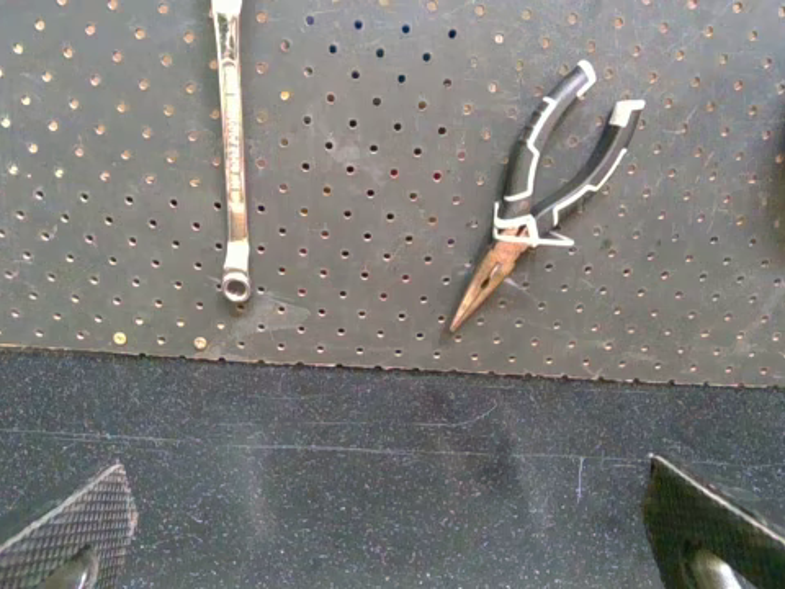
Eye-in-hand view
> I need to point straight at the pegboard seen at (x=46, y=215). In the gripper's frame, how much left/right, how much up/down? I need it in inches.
left by 8.4 in; down by 0.9 in
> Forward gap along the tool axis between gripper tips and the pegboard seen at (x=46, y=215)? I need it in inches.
8.7 in
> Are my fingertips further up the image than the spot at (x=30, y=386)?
no
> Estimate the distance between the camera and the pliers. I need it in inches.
12.3 in
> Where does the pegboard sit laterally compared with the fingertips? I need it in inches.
left by 8.4 in
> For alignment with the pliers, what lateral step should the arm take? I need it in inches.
right by 2.9 in
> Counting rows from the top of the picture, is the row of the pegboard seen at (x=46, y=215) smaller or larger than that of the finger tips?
smaller
